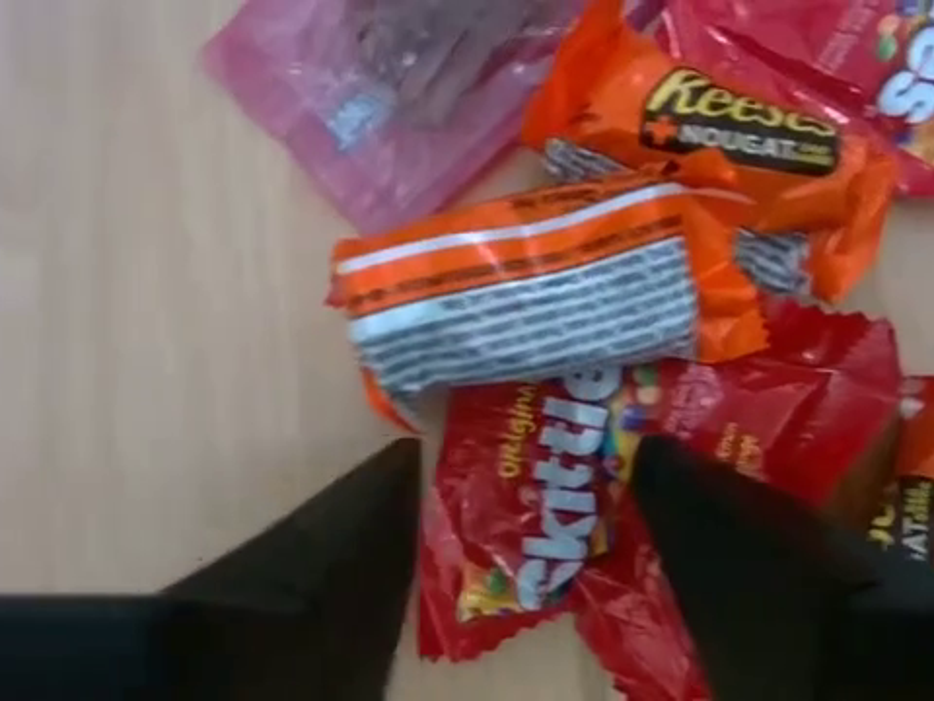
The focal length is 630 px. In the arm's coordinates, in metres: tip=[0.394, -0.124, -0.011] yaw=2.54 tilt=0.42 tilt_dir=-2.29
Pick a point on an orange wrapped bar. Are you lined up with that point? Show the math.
Orange wrapped bar: pixel (539, 289)
Spot straight below the gripper: (546, 468)
Offset right in the picture ≈ -0.005 m
Offset up in the picture ≈ 0.025 m
Picture right, in the arm's axes = (cos(yaw), sin(yaw)) = (cos(2.54), sin(2.54)) = (-0.824, 0.566)
Picture up, in the arm's axes = (-sin(yaw), cos(yaw)) = (-0.566, -0.824)
Move = offset right × picture right + offset up × picture up = -0.005 × (-0.824, 0.566) + 0.025 × (-0.566, -0.824) = (-0.010, -0.023) m
Target = tip + move = (0.394, -0.124) + (-0.010, -0.023) = (0.384, -0.147) m
Distance to move = √((-0.010)² + (-0.023)²) = 0.025 m
Lined up (within 0.02 m)? 0.025 ≥ 0.02, so no
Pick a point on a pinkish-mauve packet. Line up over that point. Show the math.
Pinkish-mauve packet: pixel (395, 71)
Spot straight below the gripper: (546, 468)
Offset right in the picture ≈ -0.025 m
Offset up in the picture ≈ 0.065 m
Picture right, in the arm's axes = (cos(yaw), sin(yaw)) = (cos(2.54), sin(2.54)) = (-0.824, 0.566)
Picture up, in the arm's axes = (-sin(yaw), cos(yaw)) = (-0.566, -0.824)
Move = offset right × picture right + offset up × picture up = -0.025 × (-0.824, 0.566) + 0.065 × (-0.566, -0.824) = (-0.016, -0.068) m
Target = tip + move = (0.394, -0.124) + (-0.016, -0.068) = (0.378, -0.192) m
Distance to move = √((-0.016)² + (-0.068)²) = 0.070 m
Lined up already (within 0.02 m)? 0.070 ≥ 0.02, so no
